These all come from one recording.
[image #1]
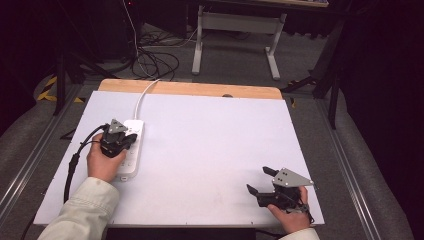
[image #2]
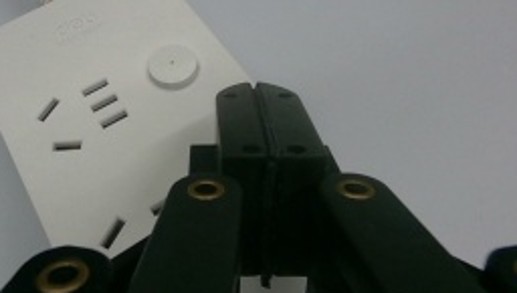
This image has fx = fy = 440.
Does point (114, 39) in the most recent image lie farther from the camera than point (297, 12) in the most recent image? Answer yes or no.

no

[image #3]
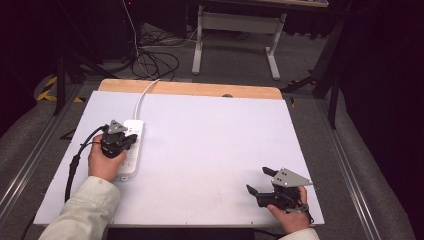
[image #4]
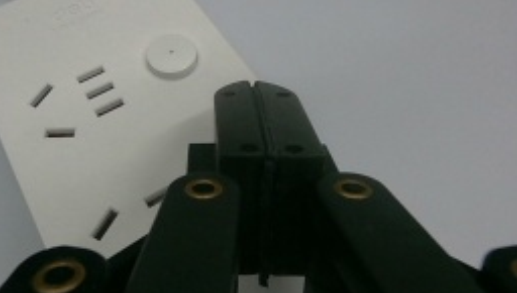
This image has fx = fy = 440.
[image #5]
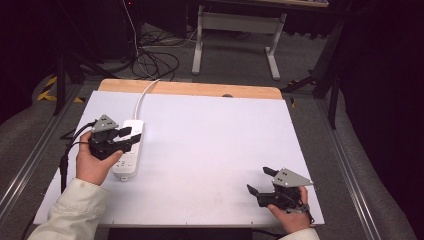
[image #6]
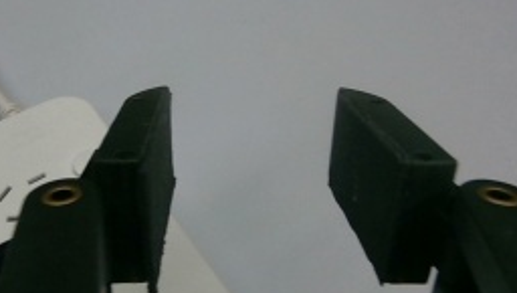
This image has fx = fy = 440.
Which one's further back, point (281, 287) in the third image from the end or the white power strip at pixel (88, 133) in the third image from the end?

the white power strip at pixel (88, 133) in the third image from the end

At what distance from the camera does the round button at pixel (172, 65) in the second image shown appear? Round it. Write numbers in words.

twelve centimetres

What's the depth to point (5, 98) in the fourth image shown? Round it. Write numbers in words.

eleven centimetres

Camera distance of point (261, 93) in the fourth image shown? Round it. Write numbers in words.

eleven centimetres

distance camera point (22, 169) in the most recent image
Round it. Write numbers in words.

eighteen centimetres

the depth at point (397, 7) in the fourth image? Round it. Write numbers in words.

eighteen centimetres

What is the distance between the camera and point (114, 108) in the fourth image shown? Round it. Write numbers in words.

eleven centimetres

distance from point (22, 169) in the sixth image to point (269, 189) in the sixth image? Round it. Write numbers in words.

twelve centimetres

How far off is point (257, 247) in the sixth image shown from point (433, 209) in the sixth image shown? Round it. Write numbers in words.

fourteen centimetres

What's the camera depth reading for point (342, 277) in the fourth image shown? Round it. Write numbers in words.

seven centimetres

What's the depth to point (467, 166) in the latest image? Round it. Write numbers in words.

twenty-six centimetres

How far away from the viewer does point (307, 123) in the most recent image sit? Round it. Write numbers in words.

twenty-six centimetres

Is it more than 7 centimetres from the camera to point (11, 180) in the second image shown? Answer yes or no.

yes

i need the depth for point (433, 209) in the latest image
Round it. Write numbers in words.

eight centimetres

